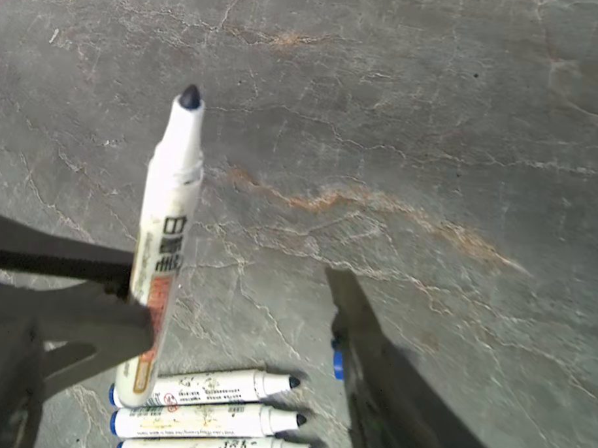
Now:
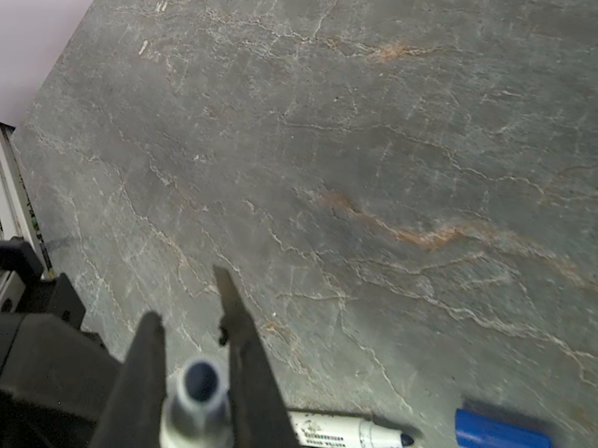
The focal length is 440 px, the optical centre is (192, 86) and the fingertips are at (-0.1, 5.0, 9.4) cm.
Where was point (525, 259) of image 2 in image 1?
[391, 214]
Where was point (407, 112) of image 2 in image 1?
[300, 93]
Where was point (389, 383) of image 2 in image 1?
[280, 335]
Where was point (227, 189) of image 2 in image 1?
[136, 171]
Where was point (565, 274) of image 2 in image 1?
[420, 224]
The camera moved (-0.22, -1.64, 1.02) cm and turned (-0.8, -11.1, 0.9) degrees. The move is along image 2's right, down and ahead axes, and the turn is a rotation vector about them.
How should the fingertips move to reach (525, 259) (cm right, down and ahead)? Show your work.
Same point in image 1: (391, 214)
Lens distortion: small
With the camera's turn undone = (391, 214) rotated by (0.8, 11.1, -0.9) degrees = (506, 218)
Shift in y = 218 - 259 = -41 px
Pixels from centre = 218 - 86 = 132 px
Depth = (focal length * move down - pixels from centre * move ahead) / shift = (440 * (-1.64) - 132 * 1.02) / (-41) = (-721.6 - 134.64) / (-41) = -856.24 / (-41) = 20.9 cm
Right of the camera ~ 15.8 cm
Down from the camera ~ 7.7 cm
Offset = (right, down, depth) - fingertips = (15.8, 7.7, 20.9) - (-0.1, 5.0, 9.4) = (15.9, 2.7, 11.5) cm
Would the fingertips close on that exact spot? no
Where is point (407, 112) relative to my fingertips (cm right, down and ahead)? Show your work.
Same point in image 1: (300, 93)
Lens distortion: small
With the camera's turn undone = (300, 93) rotated by (0.8, 11.1, -0.9) degrees = (396, 85)
Shift in y = 85 - 112 = -27 px
Pixels from centre = 85 - 86 = -1 px
Depth = (focal length * move down - pixels from centre * move ahead) / shift = (440 * (-1.64) - (-1) * 1.02) / (-27) = (-721.6 - (-1.02)) / (-27) = -720.58 / (-27) = 26.7 cm
Right of the camera ~ 13.0 cm
Down from the camera ~ 1.4 cm
Offset = (right, down, depth) - fingertips = (13.0, 1.4, 26.7) - (-0.1, 5.0, 9.4) = (13.1, -3.6, 17.3) cm
Would the fingertips close on that exact spot? no
